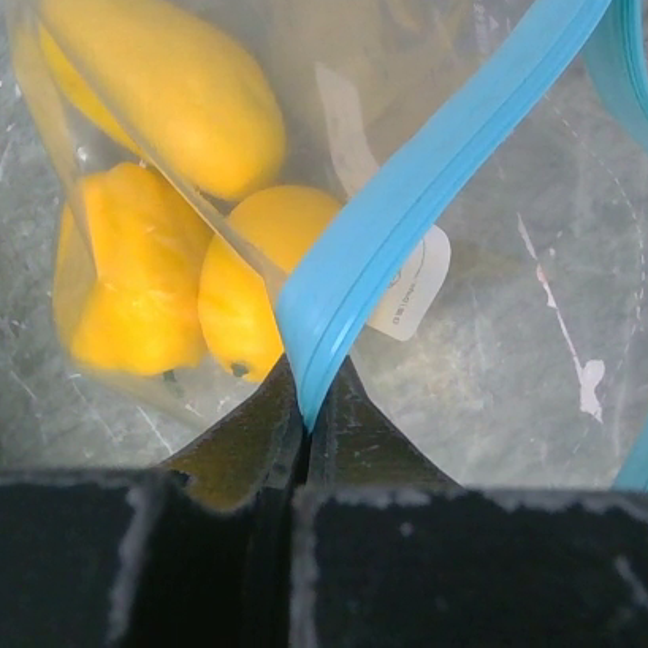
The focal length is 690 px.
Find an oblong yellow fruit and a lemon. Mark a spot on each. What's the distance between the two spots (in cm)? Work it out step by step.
Oblong yellow fruit: at (176, 76), depth: about 26.9 cm
Lemon: at (130, 259), depth: about 26.5 cm
Gap across the image: about 7.4 cm
Depth gap = 26.9 - 26.5 = 0.4 cm
Total distance = sqrt(gap across the image^2 + depth gap^2) = sqrt(7.4^2 + 0.4^2) = 7.4 cm
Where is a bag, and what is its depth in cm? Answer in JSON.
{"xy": [293, 46], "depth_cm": 31.0}
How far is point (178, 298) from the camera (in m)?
0.264
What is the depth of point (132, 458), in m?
0.367
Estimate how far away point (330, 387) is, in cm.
10.8
